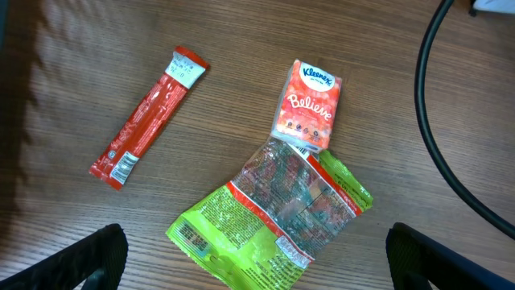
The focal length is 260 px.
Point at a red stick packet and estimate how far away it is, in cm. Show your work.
Pixel: (113, 165)
Opposite edges: (104, 180), (194, 54)
Apparent span = √((194 − 104)² + (180 − 54)²) = 155 px
Actual span ≈ 15.1 cm
Depth = focal length × actual span / apparent span = 260 × 15.1 / 155 = 25.3 cm
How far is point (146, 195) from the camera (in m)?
0.265
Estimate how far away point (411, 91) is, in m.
0.287
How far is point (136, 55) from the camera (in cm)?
25.0
